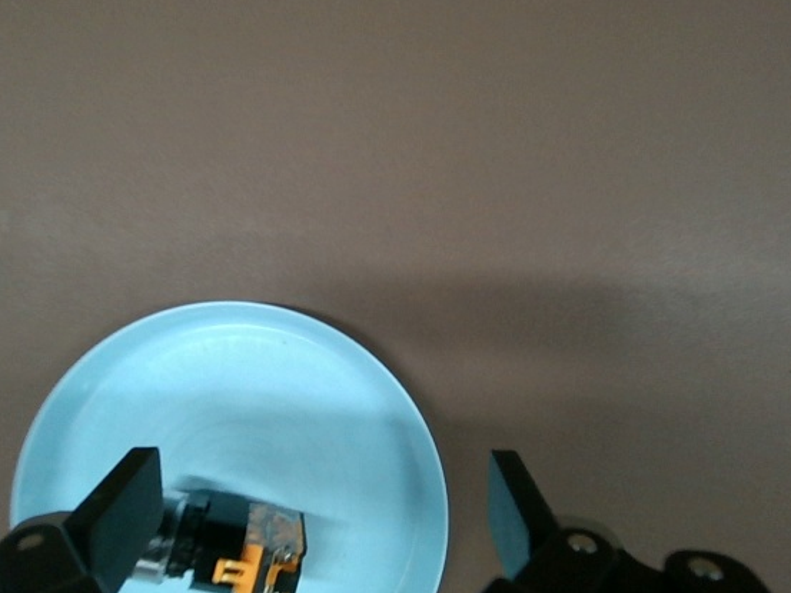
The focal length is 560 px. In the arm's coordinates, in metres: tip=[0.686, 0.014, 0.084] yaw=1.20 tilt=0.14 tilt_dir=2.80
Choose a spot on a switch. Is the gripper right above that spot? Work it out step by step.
Switch: at (236, 550)
Where the gripper would land: (337, 419)
Offset right in the picture ≈ -0.039 m
Offset up in the picture ≈ -0.045 m
Picture right, in the arm's axes = (cos(yaw), sin(yaw)) = (cos(1.20), sin(1.20)) = (0.362, 0.932)
Picture up, in the arm's axes = (-sin(yaw), cos(yaw)) = (-0.932, 0.362)
Move = offset right × picture right + offset up × picture up = -0.039 × (0.362, 0.932) + (-0.045) × (-0.932, 0.362) = (0.028, -0.053) m
Target = tip + move = (0.686, 0.014) + (0.028, -0.053) = (0.714, -0.039) m
Length of the move = √(0.028² + (-0.053)²) = 0.060 m
Lined up (within 0.02 m)? 0.060 ≥ 0.02, so no
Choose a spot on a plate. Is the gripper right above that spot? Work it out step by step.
Plate: at (285, 377)
Where the gripper would land: (337, 419)
Offset right in the picture ≈ -0.023 m
Offset up in the picture ≈ 0.019 m
Picture right, in the arm's axes = (cos(yaw), sin(yaw)) = (cos(1.20), sin(1.20)) = (0.362, 0.932)
Picture up, in the arm's axes = (-sin(yaw), cos(yaw)) = (-0.932, 0.362)
Move = offset right × picture right + offset up × picture up = -0.023 × (0.362, 0.932) + 0.019 × (-0.932, 0.362) = (-0.026, -0.015) m
Target = tip + move = (0.686, 0.014) + (-0.026, -0.015) = (0.660, -0.001) m
Length of the move = √((-0.026)² + (-0.015)²) = 0.030 m
Lined up (within 0.02 m)? 0.030 ≥ 0.02, so no
